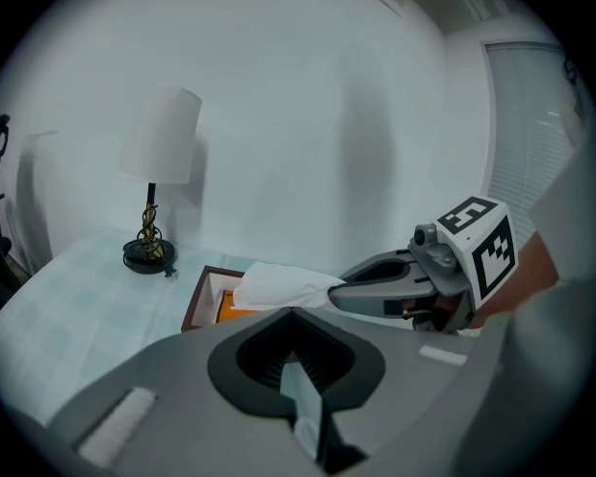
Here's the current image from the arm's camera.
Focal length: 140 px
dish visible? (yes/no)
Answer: no
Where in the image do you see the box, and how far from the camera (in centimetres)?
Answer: column 201, row 295, 18.0 centimetres
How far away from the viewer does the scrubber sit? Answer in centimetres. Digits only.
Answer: not in frame
